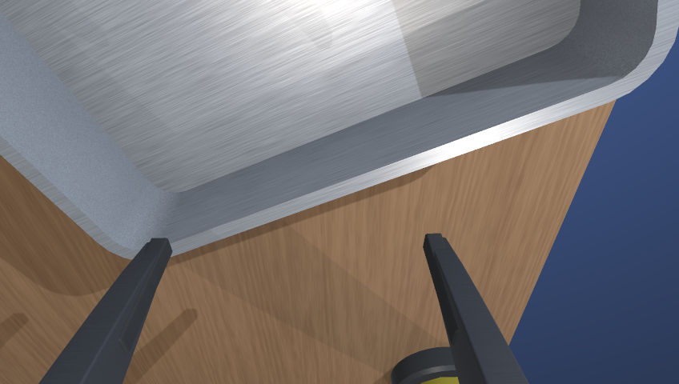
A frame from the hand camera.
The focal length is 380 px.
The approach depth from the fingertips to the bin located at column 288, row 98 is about 8.6cm.
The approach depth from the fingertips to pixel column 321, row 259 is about 8.7cm.
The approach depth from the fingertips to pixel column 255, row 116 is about 8.6cm.
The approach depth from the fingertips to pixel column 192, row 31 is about 8.7cm.
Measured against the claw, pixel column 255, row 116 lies left.
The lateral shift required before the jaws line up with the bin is 0.8cm to the left.
